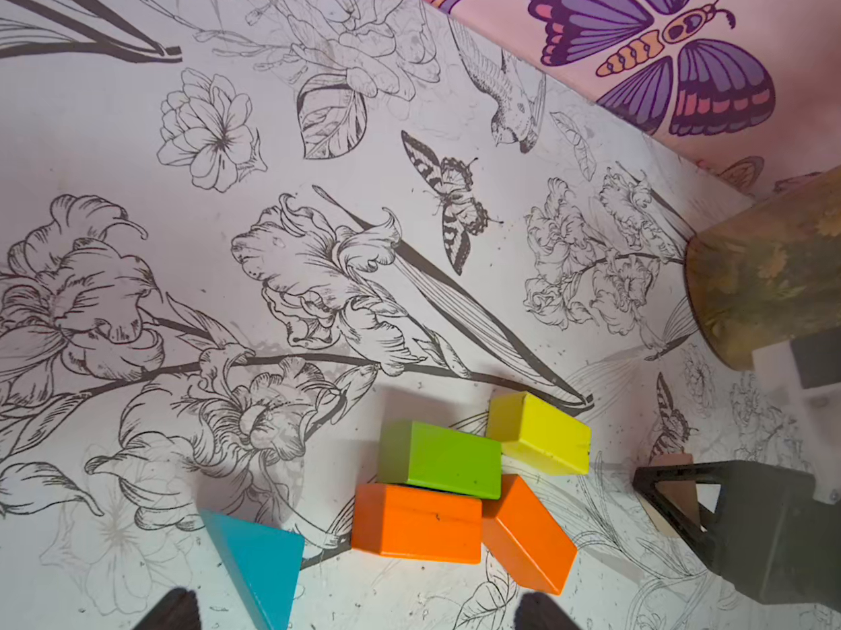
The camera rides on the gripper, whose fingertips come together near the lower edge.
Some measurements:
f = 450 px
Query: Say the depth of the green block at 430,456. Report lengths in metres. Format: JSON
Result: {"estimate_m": 0.230}
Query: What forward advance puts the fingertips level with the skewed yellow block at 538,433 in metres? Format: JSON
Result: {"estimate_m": 0.160}
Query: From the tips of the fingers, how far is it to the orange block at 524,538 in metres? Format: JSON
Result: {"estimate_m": 0.182}
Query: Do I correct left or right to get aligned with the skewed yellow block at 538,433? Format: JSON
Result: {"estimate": "right"}
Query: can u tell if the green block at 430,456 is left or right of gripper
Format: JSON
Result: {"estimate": "right"}
